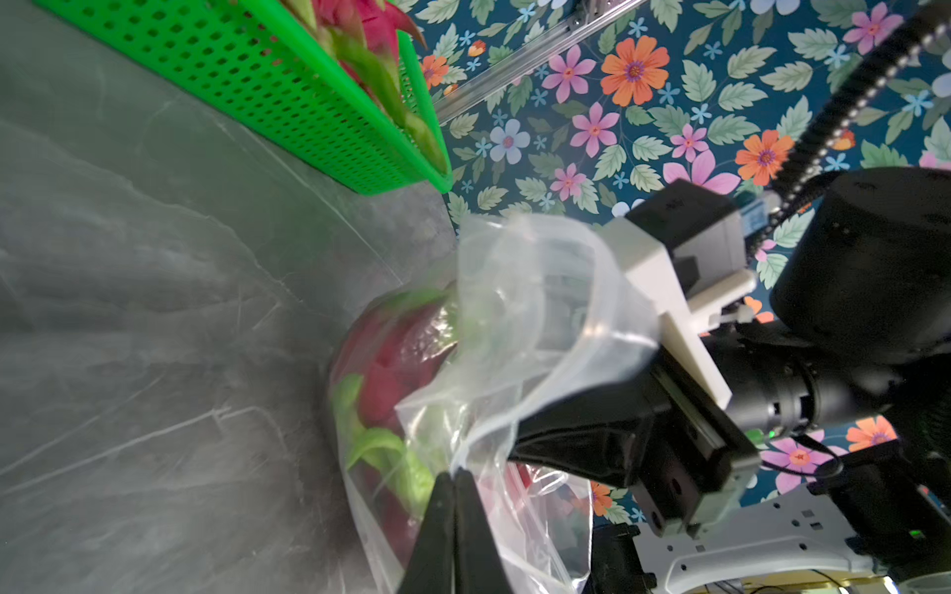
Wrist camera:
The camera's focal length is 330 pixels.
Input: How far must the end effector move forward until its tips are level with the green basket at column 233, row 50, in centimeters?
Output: 16 cm
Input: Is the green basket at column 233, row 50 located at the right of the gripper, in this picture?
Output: nope
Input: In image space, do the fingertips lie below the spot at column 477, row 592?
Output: nope
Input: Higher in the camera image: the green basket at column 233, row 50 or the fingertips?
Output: the green basket at column 233, row 50
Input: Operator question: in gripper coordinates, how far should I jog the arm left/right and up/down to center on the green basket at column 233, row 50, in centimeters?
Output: left by 12 cm, then up by 12 cm
